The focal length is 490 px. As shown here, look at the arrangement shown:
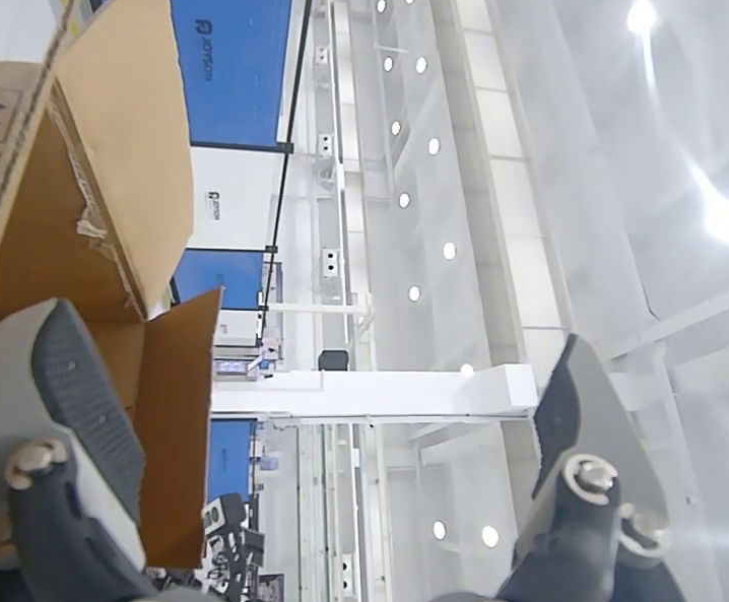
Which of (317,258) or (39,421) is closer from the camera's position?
(39,421)

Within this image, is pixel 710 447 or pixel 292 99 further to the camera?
pixel 710 447

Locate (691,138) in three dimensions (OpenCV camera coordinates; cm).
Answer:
(261.0, -129.9, 403.3)

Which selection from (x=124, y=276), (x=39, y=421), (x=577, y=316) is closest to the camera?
(x=39, y=421)

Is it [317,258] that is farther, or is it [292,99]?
[317,258]

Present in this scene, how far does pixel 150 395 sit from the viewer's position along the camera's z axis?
443 mm

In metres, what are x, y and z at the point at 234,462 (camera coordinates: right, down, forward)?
(-1.739, 2.173, 6.325)

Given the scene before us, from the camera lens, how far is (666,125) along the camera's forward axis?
4.216 m

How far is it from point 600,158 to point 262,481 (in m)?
5.894

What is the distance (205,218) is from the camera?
3849 millimetres

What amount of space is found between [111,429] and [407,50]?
317.98 inches

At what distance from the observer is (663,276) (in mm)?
4311

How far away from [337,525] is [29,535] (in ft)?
23.448

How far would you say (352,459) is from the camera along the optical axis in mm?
6792

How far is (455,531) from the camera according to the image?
19.356 feet

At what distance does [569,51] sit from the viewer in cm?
504.9

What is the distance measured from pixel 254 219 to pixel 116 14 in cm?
371.7

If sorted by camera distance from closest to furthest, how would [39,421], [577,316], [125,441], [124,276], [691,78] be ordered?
[39,421], [125,441], [124,276], [691,78], [577,316]

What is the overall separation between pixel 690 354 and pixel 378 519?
4119mm

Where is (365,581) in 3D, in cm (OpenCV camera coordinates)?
(1.4, 359.0, 606.9)

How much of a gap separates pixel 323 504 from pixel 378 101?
6.178m

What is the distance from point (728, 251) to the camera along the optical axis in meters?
3.821

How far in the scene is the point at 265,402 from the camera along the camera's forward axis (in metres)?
5.971
